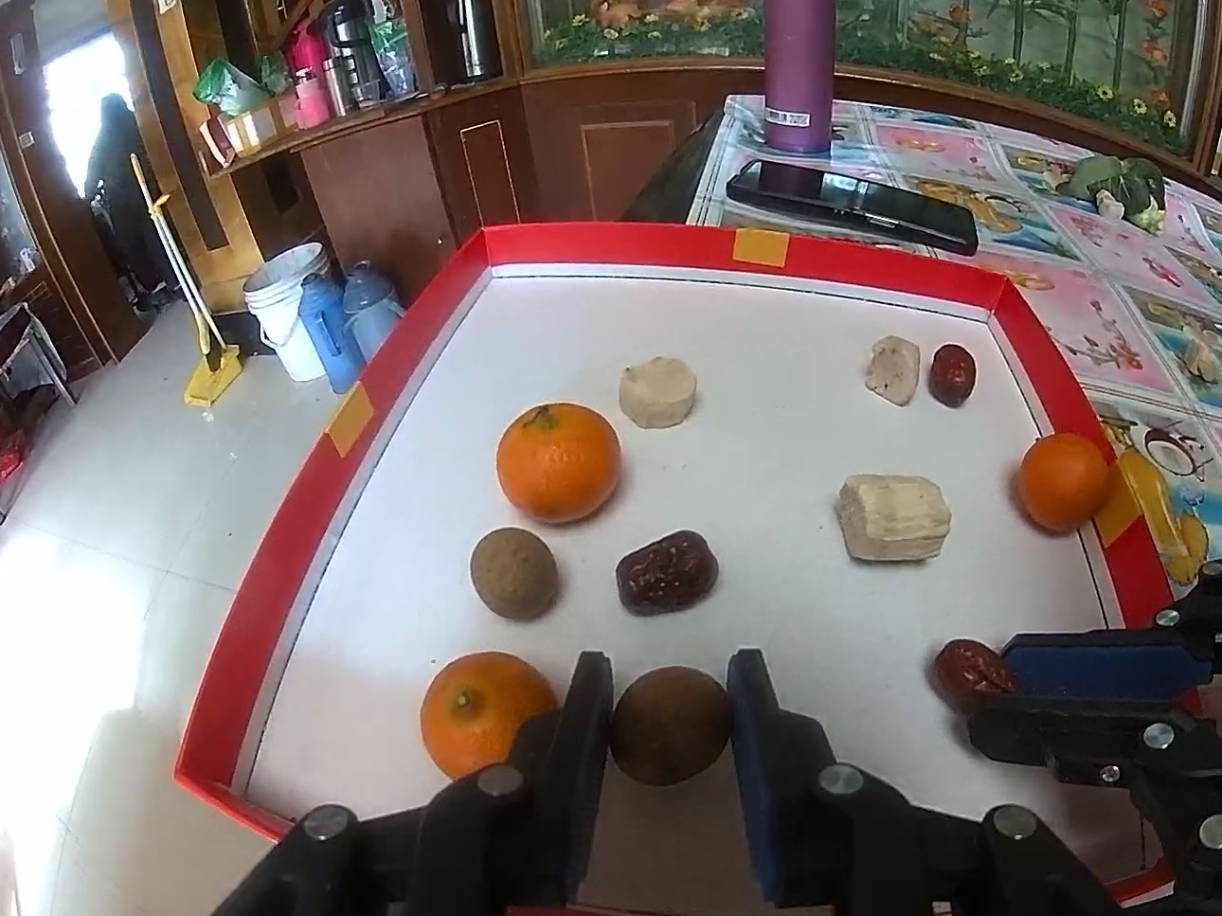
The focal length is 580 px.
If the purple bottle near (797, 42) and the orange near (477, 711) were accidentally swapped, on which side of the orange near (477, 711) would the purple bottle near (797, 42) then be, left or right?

left

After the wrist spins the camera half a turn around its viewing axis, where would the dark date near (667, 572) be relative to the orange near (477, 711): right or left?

left

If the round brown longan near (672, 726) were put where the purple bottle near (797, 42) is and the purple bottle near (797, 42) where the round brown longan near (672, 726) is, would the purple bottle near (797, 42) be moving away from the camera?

no

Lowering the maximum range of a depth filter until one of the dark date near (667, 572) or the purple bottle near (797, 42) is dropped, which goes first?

the purple bottle

